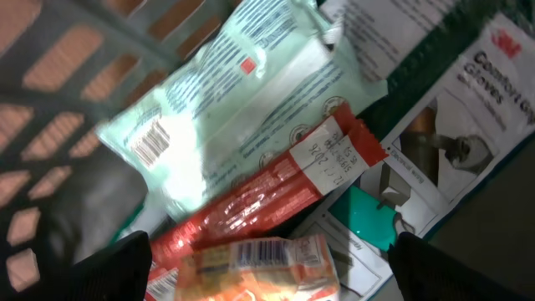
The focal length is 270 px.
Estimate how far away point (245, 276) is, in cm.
11.6
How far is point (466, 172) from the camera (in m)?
0.144
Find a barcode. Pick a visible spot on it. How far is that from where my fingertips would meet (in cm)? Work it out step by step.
Where the fingertips would meet: at (266, 247), depth ≈ 9.5 cm
Barcode: at (151, 145), depth ≈ 13.1 cm
Ahead = object depth − fingertip depth = 13.1 − 9.5 = 3.6 cm
Right of the fingertips ≈ -5.6 cm
Down from the fingertips ≈ -3.7 cm
Total distance = √(ahead² + right² + down²) = √(3.6² + (-5.6)² + (-3.7)²) = 7.6 cm
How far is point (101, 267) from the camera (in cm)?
7.0
